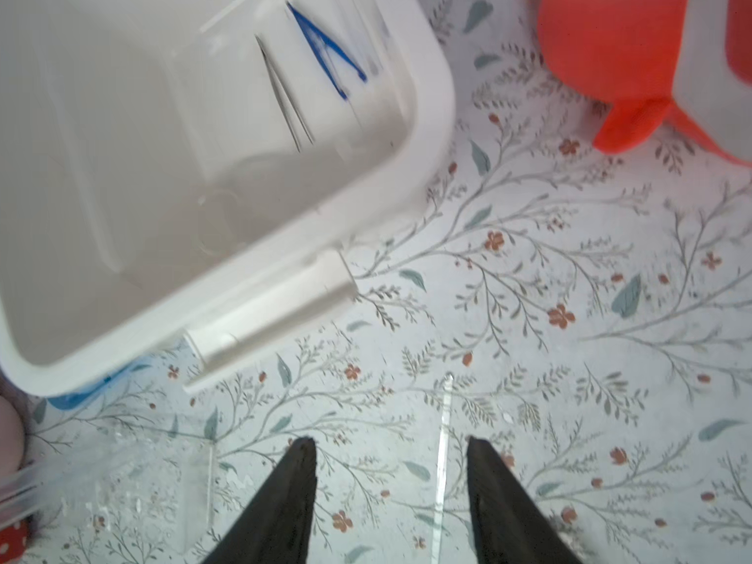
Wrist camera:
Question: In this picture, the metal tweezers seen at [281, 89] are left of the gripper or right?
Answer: Left

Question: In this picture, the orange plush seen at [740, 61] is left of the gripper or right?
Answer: Right

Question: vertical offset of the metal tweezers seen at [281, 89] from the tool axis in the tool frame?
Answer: Up by 9.0 cm

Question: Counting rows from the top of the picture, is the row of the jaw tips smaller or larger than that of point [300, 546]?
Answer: Smaller

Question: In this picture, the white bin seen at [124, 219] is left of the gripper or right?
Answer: Left

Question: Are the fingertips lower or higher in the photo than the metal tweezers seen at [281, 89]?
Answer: Lower

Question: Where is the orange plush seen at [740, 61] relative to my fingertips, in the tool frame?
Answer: Right by 18.8 cm; up by 10.2 cm; forward by 13.9 cm

